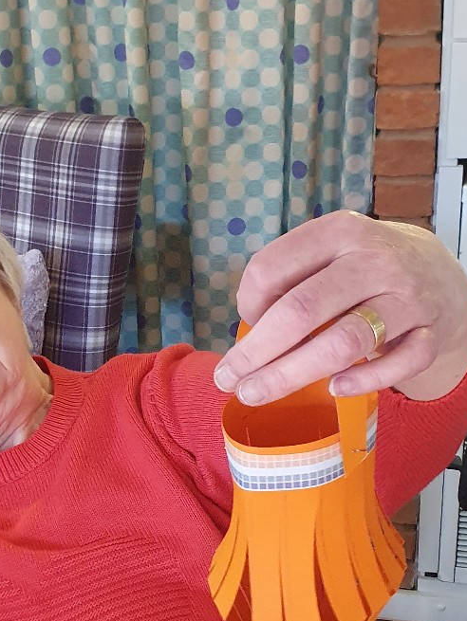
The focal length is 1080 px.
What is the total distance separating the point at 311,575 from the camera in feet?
2.10

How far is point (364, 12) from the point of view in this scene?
7.55ft

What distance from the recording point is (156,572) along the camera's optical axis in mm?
1039

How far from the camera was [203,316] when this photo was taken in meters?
2.49

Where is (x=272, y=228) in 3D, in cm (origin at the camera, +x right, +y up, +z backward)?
(8, 17, -239)

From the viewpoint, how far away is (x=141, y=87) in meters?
2.41

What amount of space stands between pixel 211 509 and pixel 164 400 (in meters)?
0.13

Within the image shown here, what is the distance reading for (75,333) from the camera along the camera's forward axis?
2194mm

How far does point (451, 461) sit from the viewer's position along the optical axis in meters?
1.08

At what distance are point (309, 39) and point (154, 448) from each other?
1396mm

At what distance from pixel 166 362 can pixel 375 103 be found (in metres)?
1.10

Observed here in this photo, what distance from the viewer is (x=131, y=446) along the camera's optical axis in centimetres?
111

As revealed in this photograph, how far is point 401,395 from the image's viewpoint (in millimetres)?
942

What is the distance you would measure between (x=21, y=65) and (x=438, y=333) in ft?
6.42

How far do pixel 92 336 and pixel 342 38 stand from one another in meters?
0.80

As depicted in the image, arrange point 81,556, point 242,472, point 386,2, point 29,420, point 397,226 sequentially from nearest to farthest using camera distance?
point 242,472 < point 397,226 < point 81,556 < point 29,420 < point 386,2

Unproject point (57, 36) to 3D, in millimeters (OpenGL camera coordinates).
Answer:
(-387, 587, -2451)

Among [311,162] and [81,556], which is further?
[311,162]

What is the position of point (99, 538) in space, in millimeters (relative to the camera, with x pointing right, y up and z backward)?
(-134, -229, -1060)

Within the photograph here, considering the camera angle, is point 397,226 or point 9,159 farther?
point 9,159

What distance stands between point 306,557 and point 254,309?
0.17 m

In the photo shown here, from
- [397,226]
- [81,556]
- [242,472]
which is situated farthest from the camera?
[81,556]
